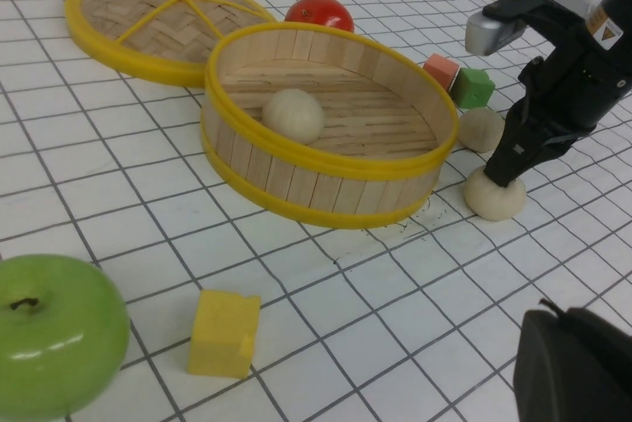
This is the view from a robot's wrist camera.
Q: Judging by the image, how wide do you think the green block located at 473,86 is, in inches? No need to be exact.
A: I'd say 2 inches.
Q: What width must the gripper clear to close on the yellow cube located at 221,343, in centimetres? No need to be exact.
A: It measures about 3 centimetres.
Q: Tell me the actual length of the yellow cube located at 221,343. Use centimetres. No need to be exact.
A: Around 5 centimetres, longest side.
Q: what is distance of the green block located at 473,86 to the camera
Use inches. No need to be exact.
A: It's about 24 inches away.
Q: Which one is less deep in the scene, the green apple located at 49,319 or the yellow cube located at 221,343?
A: the green apple
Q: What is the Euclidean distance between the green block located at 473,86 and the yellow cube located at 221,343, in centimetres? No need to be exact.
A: Just about 45 centimetres.
